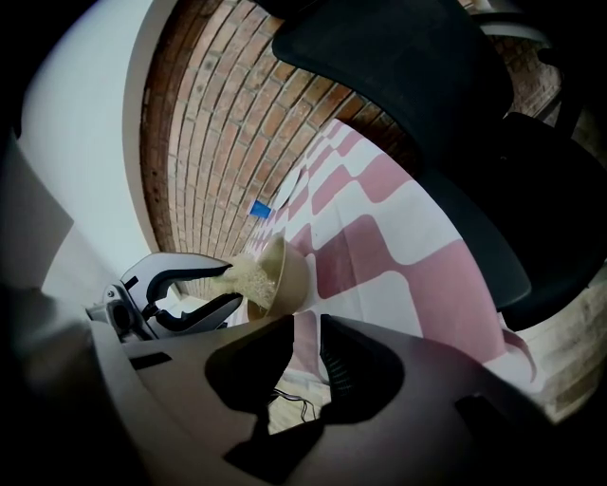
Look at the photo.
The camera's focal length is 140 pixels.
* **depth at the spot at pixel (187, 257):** 12.3 centimetres
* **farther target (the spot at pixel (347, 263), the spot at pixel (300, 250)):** the spot at pixel (300, 250)
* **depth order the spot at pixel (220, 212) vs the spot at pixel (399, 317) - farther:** the spot at pixel (220, 212)
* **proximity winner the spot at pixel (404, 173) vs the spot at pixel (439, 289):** the spot at pixel (439, 289)
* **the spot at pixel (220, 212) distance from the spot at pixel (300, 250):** 70.3 centimetres
